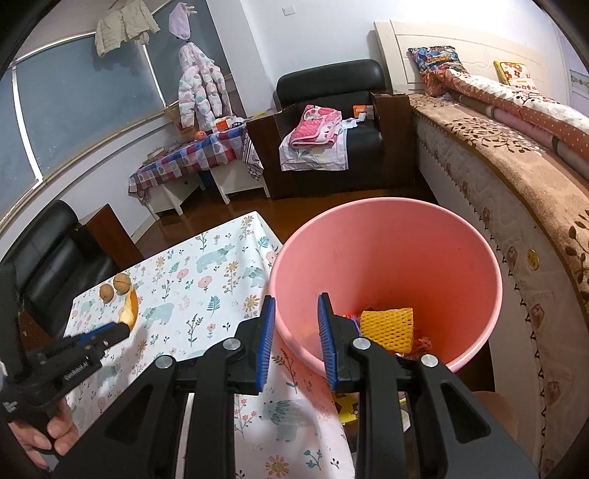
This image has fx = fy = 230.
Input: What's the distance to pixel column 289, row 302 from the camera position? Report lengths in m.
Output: 0.215 m
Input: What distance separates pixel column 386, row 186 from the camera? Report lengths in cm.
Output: 119.0 cm
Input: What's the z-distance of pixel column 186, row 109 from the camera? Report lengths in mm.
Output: 1282 mm
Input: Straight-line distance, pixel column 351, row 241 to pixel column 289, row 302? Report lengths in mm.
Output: 125 mm
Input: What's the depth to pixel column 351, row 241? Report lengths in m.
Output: 0.292 m
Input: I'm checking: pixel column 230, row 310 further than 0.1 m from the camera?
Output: Yes
